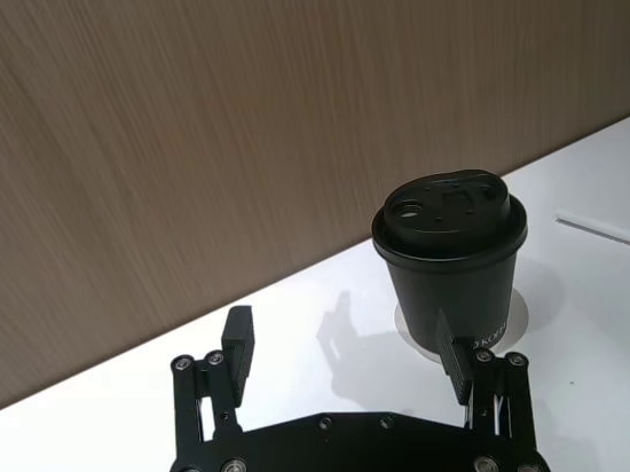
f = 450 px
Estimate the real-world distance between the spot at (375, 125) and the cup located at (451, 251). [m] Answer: Around 0.196 m, point to point.
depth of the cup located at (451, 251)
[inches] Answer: About 9.1 in from the camera.
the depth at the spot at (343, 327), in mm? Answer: The depth is 346 mm.
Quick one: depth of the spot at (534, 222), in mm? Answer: Its depth is about 401 mm.
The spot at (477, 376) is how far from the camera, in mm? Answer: About 147 mm.
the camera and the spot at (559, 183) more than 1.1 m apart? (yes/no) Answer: no
